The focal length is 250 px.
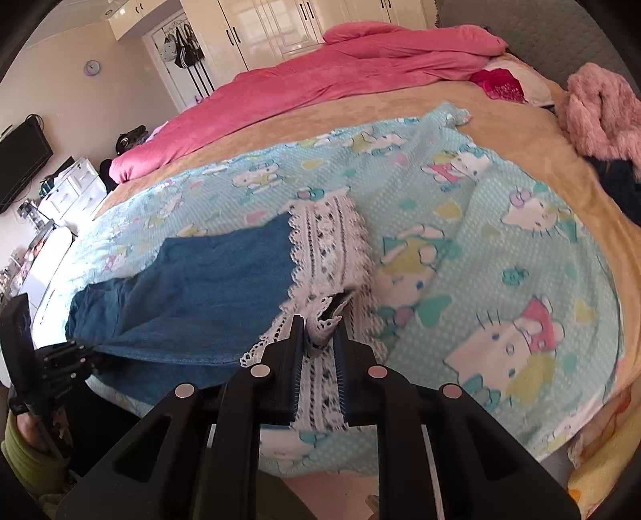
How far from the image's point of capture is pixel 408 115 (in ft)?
1.49

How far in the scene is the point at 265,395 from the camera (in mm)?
67

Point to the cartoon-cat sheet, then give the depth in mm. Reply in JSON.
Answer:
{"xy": [501, 248], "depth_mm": 187}

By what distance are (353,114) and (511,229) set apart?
48.4cm

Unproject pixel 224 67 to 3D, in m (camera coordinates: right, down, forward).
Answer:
(-1.023, -2.163, 1.911)

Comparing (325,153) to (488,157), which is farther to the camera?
(325,153)

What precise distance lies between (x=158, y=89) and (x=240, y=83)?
269.9cm

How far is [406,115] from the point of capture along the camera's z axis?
0.46 meters

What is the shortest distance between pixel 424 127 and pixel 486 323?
13.24 inches

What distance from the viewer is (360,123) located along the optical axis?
1.546 ft

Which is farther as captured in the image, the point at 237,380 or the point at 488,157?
the point at 488,157

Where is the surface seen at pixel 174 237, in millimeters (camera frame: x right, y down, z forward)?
(-225, -42, 338)

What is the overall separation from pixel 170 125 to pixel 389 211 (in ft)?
3.55

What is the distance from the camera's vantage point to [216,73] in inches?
77.20

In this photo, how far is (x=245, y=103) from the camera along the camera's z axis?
68.4 cm

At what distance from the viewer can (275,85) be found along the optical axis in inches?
26.49

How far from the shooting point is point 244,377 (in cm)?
7.0

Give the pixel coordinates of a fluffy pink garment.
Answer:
(601, 108)

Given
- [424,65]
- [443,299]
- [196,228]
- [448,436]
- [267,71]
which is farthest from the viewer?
[267,71]
